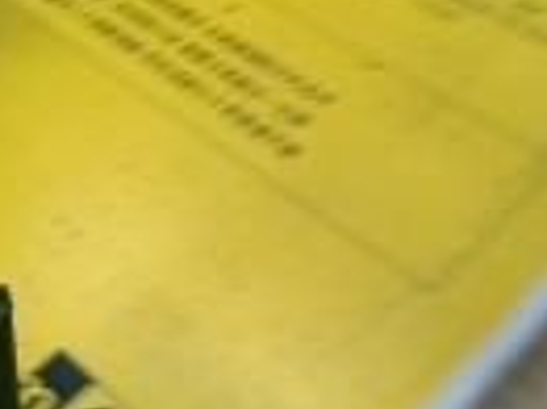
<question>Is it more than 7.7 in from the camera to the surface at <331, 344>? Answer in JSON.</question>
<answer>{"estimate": false}</answer>
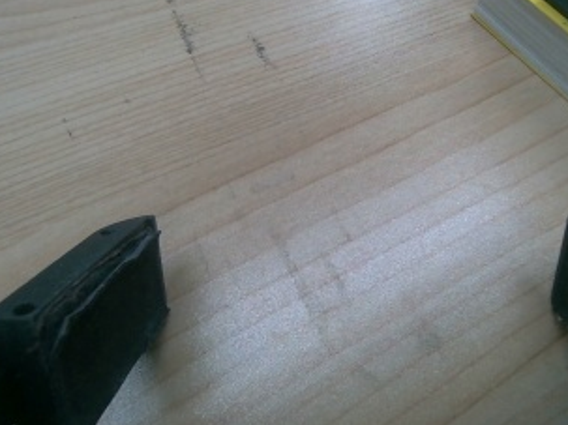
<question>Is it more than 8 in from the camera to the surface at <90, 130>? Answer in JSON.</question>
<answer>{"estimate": false}</answer>
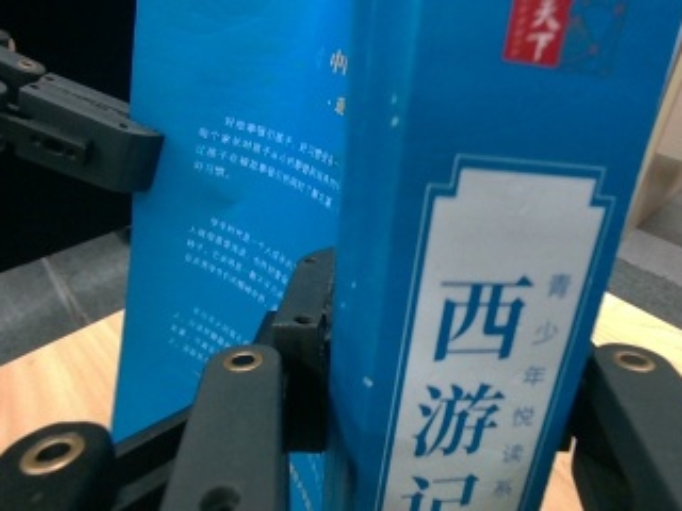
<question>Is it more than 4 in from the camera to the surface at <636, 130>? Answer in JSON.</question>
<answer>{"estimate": false}</answer>
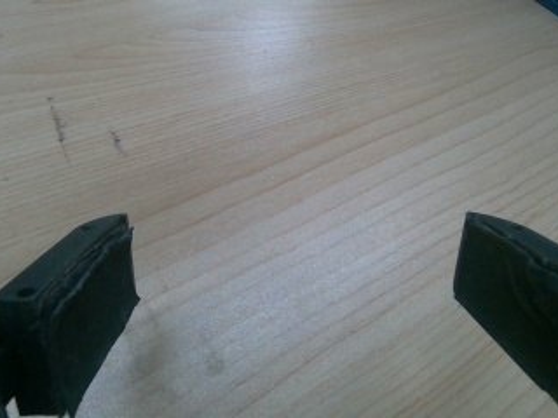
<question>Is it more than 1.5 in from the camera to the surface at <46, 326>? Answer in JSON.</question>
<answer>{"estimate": true}</answer>
